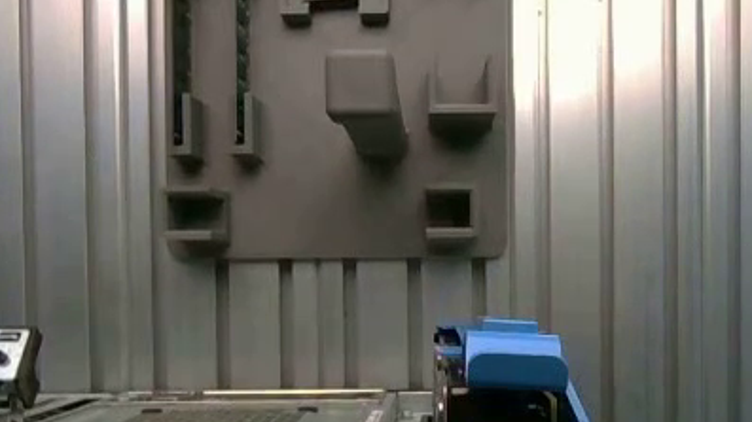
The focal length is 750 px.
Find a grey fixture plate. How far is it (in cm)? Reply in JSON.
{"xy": [334, 87], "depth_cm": 31.7}
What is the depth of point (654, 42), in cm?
46.4
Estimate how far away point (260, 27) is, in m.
0.451
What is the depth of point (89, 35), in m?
0.459
